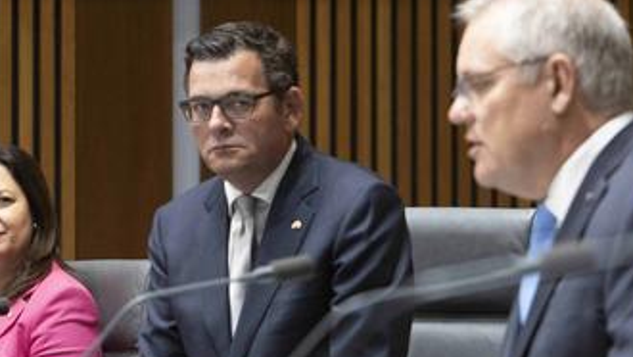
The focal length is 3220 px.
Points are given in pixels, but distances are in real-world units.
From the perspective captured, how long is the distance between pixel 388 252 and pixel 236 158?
37cm

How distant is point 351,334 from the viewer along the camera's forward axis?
643 centimetres

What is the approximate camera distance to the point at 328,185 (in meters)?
6.68

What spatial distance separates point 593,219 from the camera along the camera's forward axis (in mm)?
4443

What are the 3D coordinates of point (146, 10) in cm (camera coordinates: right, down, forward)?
(-60, -59, 1140)

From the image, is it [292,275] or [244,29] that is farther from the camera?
[244,29]

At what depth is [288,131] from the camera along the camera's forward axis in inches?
267

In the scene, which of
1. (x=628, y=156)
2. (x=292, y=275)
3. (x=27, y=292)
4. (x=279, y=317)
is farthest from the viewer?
(x=27, y=292)

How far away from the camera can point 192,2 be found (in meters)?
11.5

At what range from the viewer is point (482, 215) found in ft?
22.3

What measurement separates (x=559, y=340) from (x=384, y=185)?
2.22 m

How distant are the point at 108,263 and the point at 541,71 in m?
3.44

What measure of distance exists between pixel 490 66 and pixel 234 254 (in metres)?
2.21

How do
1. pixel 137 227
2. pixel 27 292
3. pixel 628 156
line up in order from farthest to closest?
pixel 137 227 > pixel 27 292 > pixel 628 156

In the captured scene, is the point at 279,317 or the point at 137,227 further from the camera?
the point at 137,227

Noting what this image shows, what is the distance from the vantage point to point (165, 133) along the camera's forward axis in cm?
1140

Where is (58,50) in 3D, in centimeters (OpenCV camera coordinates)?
(-92, -45, 1144)

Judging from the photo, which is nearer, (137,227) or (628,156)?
(628,156)

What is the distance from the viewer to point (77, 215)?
1142 centimetres

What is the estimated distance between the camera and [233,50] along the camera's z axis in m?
6.74

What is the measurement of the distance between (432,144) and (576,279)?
7.43 meters

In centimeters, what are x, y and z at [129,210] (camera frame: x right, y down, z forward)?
(-66, 11, 1142)

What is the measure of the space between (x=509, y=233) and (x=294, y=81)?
578 mm
